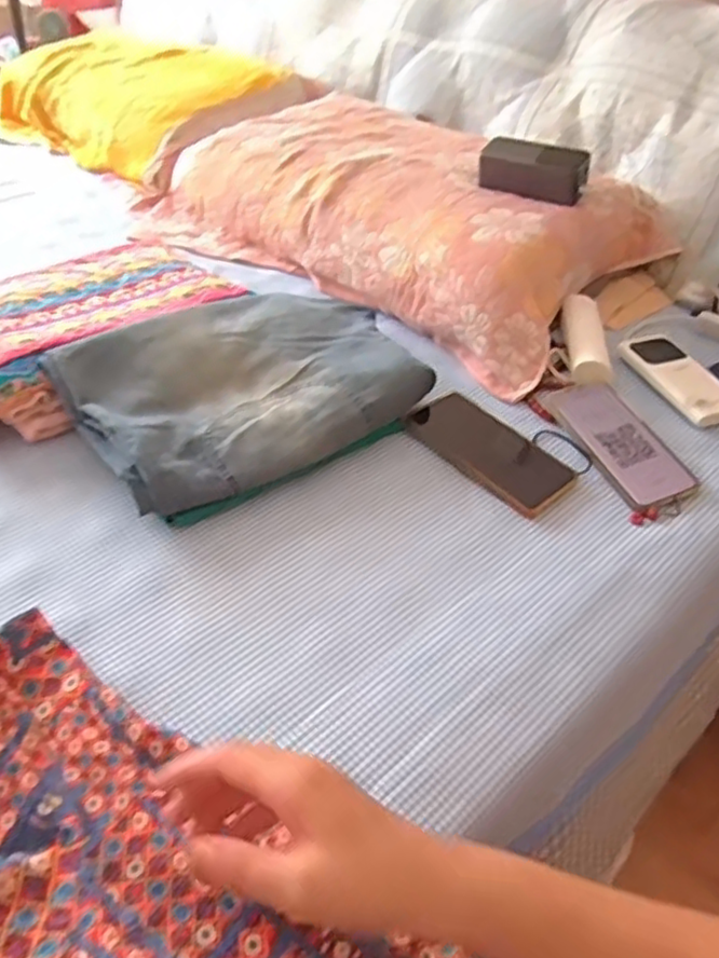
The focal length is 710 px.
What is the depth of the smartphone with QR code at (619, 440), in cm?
71.0
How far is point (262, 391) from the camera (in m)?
0.66
